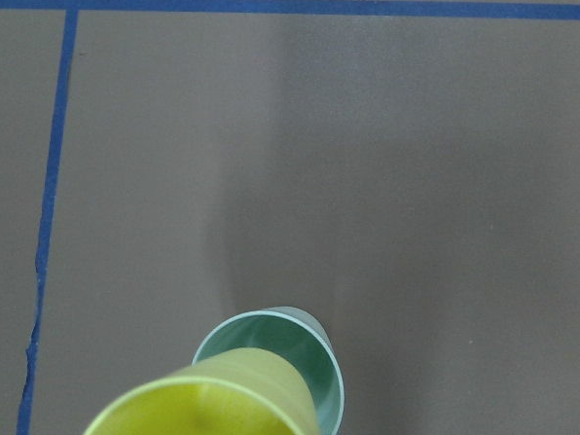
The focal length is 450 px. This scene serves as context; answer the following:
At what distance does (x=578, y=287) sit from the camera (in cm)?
28.2

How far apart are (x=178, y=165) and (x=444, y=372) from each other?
0.22m

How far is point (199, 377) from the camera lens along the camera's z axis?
147 mm

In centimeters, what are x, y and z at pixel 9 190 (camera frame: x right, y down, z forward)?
(-20.8, -2.0, 32.9)

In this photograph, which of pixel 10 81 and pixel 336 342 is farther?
pixel 10 81

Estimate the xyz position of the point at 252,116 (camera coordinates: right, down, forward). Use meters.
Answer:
(-0.026, -0.070, 0.310)

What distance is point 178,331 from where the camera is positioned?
1.016 feet

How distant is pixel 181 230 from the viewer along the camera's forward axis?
312mm

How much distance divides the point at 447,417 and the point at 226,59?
11.02 inches

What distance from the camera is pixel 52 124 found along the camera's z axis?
1.073ft

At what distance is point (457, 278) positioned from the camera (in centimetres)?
29.0

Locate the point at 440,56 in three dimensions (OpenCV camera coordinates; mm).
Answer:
(99, -106, 297)

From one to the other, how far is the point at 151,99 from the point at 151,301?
0.469 feet

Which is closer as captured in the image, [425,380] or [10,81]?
[425,380]

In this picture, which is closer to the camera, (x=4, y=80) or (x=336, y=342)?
(x=336, y=342)

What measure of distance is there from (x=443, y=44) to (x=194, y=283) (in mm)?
232

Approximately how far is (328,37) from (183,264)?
18.5 centimetres

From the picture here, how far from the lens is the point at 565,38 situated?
0.29 m

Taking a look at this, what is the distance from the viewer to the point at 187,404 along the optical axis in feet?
0.60

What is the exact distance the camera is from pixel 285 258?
30.3 centimetres

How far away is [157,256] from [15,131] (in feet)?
0.47
